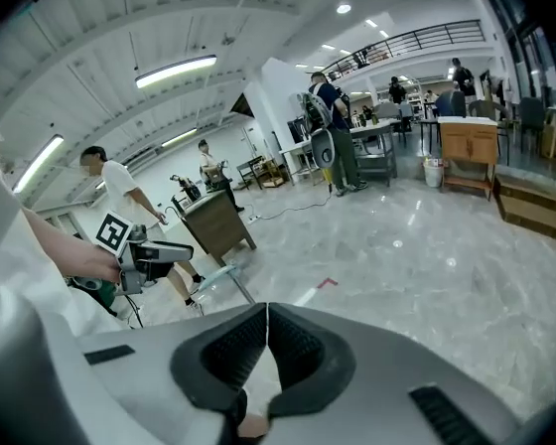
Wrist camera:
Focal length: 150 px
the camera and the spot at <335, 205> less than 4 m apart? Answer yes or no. yes
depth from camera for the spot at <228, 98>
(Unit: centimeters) 333.9
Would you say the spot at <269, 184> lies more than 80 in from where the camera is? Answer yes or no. yes
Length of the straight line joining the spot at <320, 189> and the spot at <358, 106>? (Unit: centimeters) 687.3
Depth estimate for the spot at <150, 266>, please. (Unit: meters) 0.246
